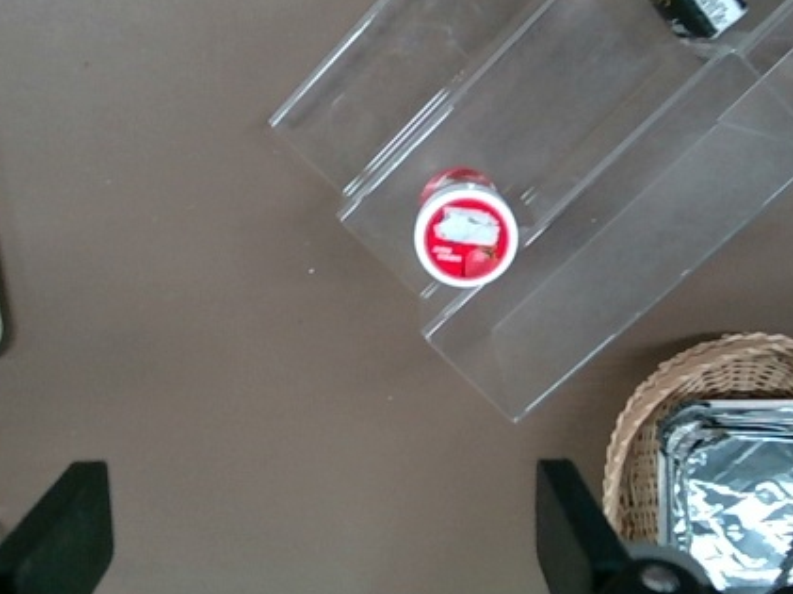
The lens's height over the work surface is 0.548 m.
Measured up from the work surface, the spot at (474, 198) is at 0.174 m.
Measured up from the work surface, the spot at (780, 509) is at 0.054 m.
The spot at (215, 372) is 0.000 m above the work surface.
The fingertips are 0.410 m off the work surface.
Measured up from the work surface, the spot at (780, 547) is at 0.053 m.
